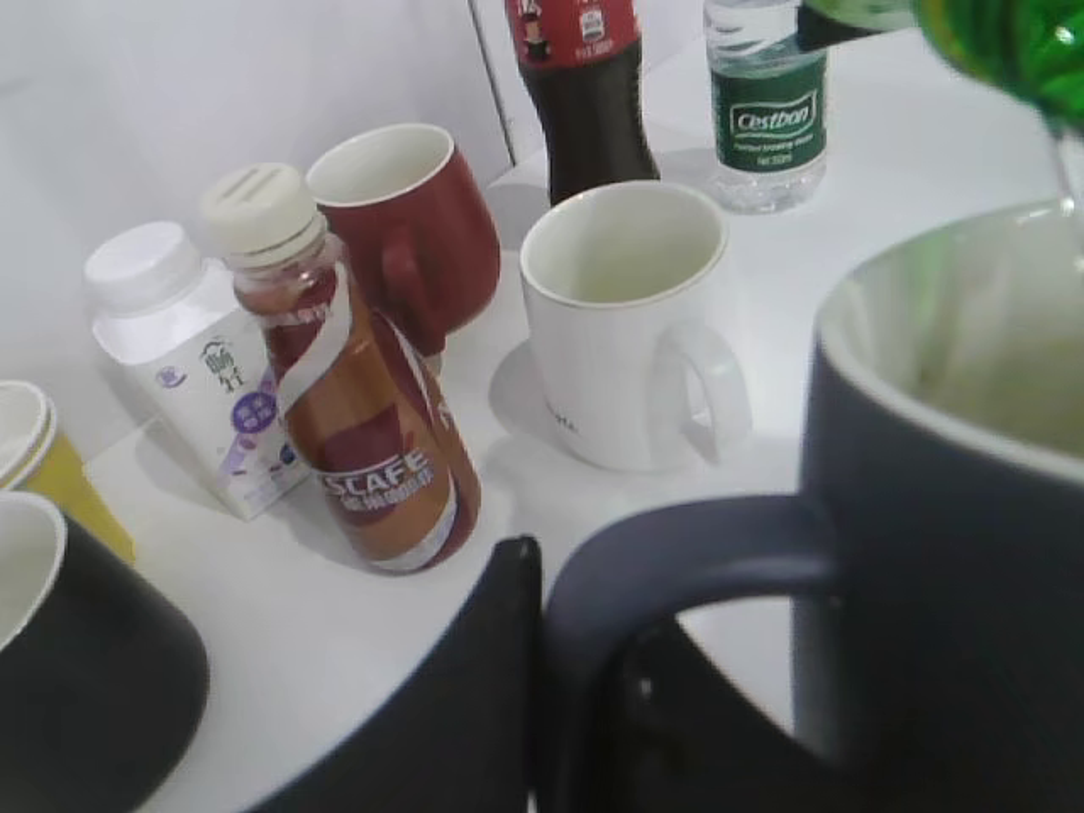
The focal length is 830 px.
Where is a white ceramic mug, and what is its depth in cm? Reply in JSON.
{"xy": [634, 324], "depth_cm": 29.2}
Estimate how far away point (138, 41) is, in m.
0.379
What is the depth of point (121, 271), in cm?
31.1
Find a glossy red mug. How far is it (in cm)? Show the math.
Pixel: (417, 221)
Edges: (365, 132), (467, 323)
Apparent span = √((467 - 365)² + (323 - 132)²) = 217 px
Real span ≈ 11.4 cm
Depth = focal length · real span / apparent span = 830 · 11.4 / 217 = 43.6 cm
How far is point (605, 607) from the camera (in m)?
0.079
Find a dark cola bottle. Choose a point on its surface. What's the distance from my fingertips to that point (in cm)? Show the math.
Where the fingertips would meet: pixel (557, 598), depth ≈ 12.0 cm
Dark cola bottle: pixel (585, 95), depth ≈ 40.1 cm
Forward = object depth - fingertip depth = 40.1 - 12.0 = 28.1 cm
Right of the fingertips ≈ 1.8 cm
Down from the fingertips ≈ -16.8 cm
Straight-line distance = √(forward² + right² + down²) = √(28.1² + 1.8² + (-16.8)²) = 32.8 cm
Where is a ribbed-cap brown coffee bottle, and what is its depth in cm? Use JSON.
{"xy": [356, 407], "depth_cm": 27.7}
